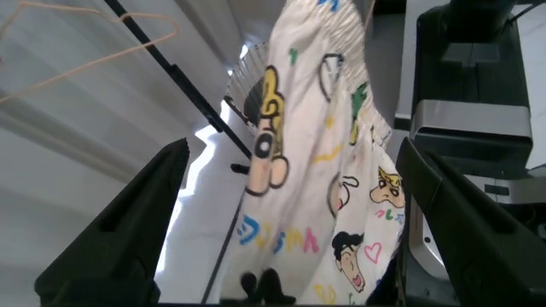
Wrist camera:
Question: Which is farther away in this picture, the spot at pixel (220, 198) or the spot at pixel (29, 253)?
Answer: the spot at pixel (220, 198)

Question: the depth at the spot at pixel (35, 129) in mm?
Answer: approximately 858 mm

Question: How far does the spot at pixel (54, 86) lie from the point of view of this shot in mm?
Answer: approximately 884 mm

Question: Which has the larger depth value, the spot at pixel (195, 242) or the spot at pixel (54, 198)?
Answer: the spot at pixel (195, 242)

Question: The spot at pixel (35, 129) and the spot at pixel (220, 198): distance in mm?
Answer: approximately 757 mm

